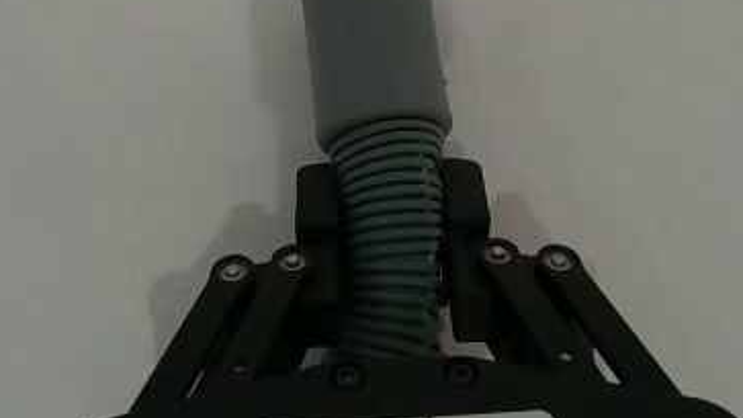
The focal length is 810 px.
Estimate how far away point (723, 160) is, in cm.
18.3
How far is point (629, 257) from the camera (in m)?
0.175
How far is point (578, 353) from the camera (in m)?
0.129
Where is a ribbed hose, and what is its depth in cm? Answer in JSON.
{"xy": [391, 224], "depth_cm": 16.4}
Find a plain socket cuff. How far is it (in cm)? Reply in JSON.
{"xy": [371, 42], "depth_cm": 17.5}
